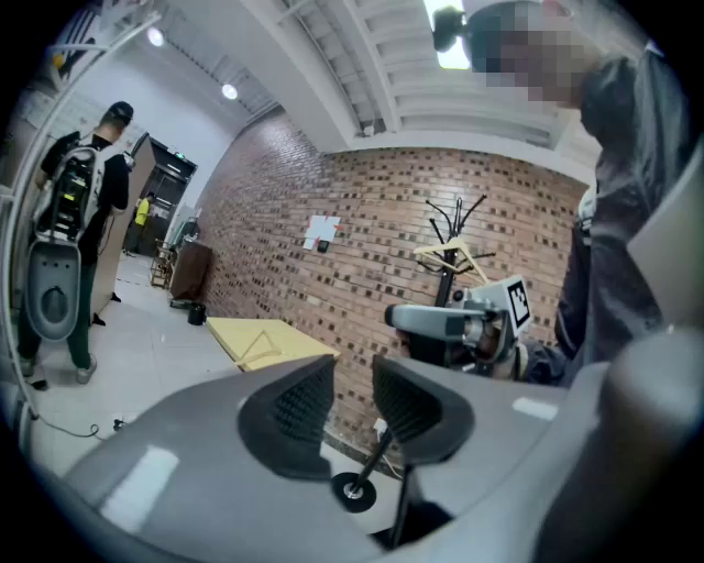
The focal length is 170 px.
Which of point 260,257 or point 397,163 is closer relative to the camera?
point 397,163

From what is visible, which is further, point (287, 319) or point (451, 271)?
point (287, 319)

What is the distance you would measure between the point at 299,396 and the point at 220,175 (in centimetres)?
493.8

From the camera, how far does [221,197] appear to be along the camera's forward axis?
2.446 meters

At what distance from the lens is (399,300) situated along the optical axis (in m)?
0.939

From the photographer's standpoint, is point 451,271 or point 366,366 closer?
point 451,271

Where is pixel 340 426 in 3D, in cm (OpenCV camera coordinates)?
(-9.6, 99.1, 90.1)

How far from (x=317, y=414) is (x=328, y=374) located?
0.091ft

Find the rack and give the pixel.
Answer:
(451, 225)

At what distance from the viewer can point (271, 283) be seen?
138.3 centimetres

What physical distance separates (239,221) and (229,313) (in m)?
1.210

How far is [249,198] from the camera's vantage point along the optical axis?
6.286 ft

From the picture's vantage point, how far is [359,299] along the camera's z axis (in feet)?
3.398

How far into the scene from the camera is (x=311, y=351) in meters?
0.887

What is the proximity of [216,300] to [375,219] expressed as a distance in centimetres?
216.1

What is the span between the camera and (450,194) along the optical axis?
3.053 feet

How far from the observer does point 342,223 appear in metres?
1.200

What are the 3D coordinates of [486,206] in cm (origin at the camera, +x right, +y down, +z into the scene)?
(82.6, -45.9, 82.7)
